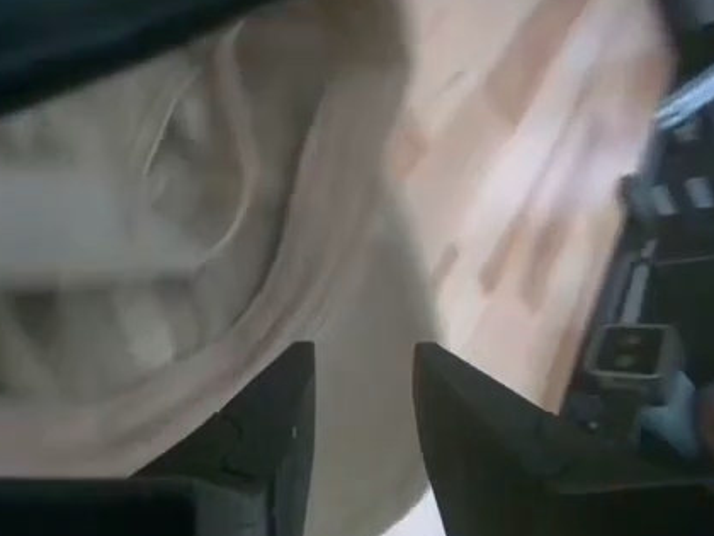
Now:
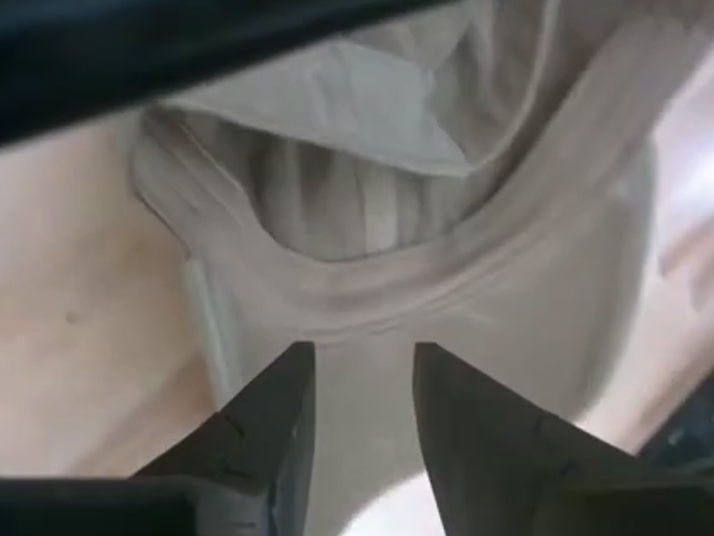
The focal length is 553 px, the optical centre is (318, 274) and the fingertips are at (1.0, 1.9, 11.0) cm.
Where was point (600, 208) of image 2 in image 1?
[367, 250]
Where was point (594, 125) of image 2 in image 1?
[334, 177]
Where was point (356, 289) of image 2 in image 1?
[139, 420]
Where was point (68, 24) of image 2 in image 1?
out of view
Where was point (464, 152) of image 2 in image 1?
[202, 238]
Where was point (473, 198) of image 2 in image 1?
[250, 280]
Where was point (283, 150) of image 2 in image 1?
out of view
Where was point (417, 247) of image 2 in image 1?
[204, 350]
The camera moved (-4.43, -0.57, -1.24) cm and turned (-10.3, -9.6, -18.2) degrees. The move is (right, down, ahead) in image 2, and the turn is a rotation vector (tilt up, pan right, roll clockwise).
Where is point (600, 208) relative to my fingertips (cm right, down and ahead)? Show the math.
Match in image 1: (367, 250)
Lens distortion: small
Corrected for the turn = (367, 250) rotated by (10.3, 9.6, 18.2) degrees = (485, 180)
Disparity in x = 485 - 600 = -115 px
Pixels from centre = 485 - 318 = 167 px
Depth = (focal length × move right - pixels from centre × move ahead) / disparity = (553 × (-4.43) - 167 × (-1.24)) / (-115) = (-2449.79 - (-207.08)) / (-115) = -2242.71 / (-115) = 19.5 cm
Right of the camera ≈ 10.1 cm
Down from the camera ≈ -2.3 cm
Offset = (right, down, depth) - fingertips = (10.1, -2.3, 19.5) - (1.0, 1.9, 11.0) = (9.1, -4.2, 8.5) cm
Between the fingers? no
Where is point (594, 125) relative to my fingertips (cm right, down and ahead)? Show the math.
Match in image 1: (334, 177)
Lens distortion: small
Corrected for the turn = (334, 177) rotated by (10.3, 9.6, 18.2) degrees = (478, 94)
Disparity in x = 478 - 594 = -116 px
Pixels from centre = 478 - 318 = 160 px
Depth = (focal length × move right - pixels from centre × move ahead) / disparity = (553 × (-4.43) - 160 × (-1.24)) / (-116) = (-2449.79 - (-198.4)) / (-116) = -2251.39 / (-116) = 19.4 cm
Right of the camera = (x - centre x) × depth / focal length = (594 - 318) × 19.4 / 553 = 9.7 cm
Down from the camera = (y - centre y) × depth / focal length = (125 - 274) × 19.4 / 553 = -5.2 cm
Offset = (right, down, depth) - fingertips = (9.7, -5.2, 19.4) - (1.0, 1.9, 11.0) = (8.7, -7.1, 8.4) cm
Between the fingers? no
